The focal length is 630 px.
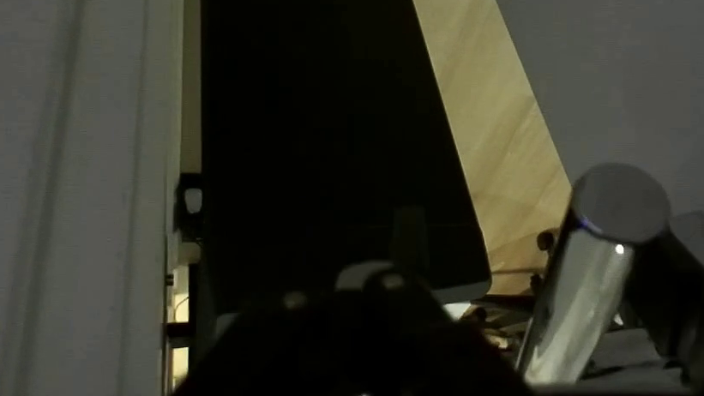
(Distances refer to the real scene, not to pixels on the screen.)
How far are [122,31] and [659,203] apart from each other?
25.6 centimetres

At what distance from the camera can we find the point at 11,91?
276 mm

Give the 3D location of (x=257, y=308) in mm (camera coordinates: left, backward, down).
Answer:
(17, -118, 20)

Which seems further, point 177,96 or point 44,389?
point 177,96

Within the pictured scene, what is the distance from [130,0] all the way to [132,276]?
0.493 feet

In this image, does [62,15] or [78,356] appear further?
[62,15]

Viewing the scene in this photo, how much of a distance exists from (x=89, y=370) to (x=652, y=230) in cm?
18.1

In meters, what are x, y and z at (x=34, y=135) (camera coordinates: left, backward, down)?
(0.127, -0.264, -0.025)

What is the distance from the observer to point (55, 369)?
0.216 m

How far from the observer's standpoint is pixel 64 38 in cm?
29.6

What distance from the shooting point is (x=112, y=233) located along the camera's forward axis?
248mm

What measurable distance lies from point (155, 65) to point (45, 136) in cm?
5.9

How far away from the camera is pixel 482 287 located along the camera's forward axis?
540 mm

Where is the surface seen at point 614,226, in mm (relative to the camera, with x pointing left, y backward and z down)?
(-58, -136, 6)

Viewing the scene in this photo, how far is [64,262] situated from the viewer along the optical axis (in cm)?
23.8

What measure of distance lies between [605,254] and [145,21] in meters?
0.255

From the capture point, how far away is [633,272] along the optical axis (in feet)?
0.491

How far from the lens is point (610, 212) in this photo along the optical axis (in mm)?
138

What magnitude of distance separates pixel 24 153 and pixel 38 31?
0.230 feet

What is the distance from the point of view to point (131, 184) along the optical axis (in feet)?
0.857
